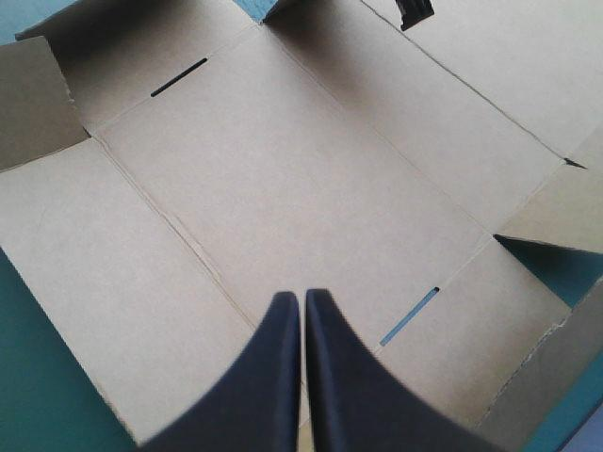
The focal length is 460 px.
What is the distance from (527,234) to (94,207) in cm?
34.2

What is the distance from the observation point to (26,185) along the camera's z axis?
380 millimetres

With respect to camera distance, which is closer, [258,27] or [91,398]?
[91,398]

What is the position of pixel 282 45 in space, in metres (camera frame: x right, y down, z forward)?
(-0.015, -0.150, 0.446)

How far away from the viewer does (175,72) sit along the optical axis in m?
0.431

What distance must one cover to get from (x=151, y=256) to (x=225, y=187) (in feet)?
0.259

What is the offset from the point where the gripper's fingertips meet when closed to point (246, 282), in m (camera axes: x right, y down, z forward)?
(-0.040, 0.028, 0.227)

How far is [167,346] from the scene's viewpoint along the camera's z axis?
32.7cm

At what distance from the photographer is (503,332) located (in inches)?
13.27

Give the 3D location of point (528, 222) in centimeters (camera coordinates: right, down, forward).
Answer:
(18.4, 1.6, 37.4)

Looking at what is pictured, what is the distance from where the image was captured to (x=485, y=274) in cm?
35.5

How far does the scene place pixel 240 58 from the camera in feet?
1.438

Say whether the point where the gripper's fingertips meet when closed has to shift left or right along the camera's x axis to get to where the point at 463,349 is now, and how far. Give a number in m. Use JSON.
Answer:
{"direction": "right", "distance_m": 0.115}

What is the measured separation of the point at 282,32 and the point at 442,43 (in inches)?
6.09

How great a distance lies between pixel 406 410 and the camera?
0.067m

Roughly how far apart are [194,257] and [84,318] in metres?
0.086

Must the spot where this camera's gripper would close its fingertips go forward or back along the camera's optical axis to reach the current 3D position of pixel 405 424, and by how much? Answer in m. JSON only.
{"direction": "back", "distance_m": 0.057}

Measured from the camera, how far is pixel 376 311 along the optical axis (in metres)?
0.341

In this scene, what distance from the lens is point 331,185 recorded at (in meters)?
0.383

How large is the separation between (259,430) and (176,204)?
325 mm

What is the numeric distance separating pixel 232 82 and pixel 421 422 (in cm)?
39.7

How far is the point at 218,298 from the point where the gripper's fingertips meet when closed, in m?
0.233

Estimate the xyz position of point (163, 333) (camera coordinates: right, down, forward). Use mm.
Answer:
(-94, 92, 330)
